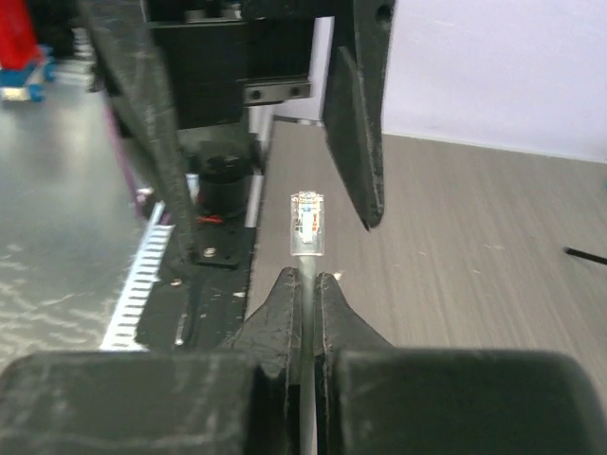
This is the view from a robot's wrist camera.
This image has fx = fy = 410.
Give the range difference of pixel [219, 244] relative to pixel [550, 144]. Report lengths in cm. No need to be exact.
-32
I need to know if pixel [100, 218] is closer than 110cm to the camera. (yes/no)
Yes
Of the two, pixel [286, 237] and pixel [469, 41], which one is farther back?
pixel [469, 41]
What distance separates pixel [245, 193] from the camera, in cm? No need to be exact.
53
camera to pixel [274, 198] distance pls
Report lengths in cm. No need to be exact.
58
